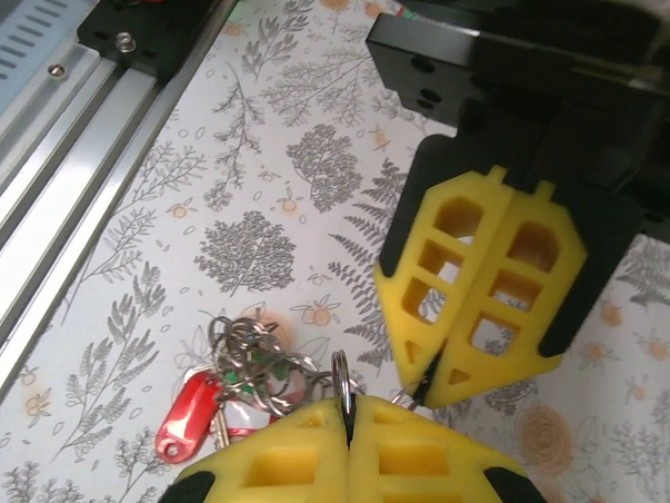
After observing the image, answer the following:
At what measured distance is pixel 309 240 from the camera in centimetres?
29.5

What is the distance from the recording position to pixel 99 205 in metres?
0.274

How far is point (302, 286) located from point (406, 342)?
0.170m

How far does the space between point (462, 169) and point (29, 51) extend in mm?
339

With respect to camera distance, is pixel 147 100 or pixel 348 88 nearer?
pixel 147 100

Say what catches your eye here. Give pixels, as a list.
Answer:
- small split ring (341,374)

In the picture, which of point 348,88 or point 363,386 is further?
point 348,88

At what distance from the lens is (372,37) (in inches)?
4.35

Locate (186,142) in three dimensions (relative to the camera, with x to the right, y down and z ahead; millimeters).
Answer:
(-104, -76, 304)

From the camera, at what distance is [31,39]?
0.309 metres

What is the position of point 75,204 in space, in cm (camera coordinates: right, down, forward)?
(-16.1, -2.9, 27.0)

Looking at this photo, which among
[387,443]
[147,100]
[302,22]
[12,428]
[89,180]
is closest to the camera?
[387,443]

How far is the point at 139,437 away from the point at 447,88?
8.89 inches

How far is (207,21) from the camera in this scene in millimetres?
351

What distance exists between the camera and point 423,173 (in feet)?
0.350

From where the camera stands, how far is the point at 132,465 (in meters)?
0.223

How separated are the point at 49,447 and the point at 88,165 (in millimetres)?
168

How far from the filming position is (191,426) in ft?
0.759
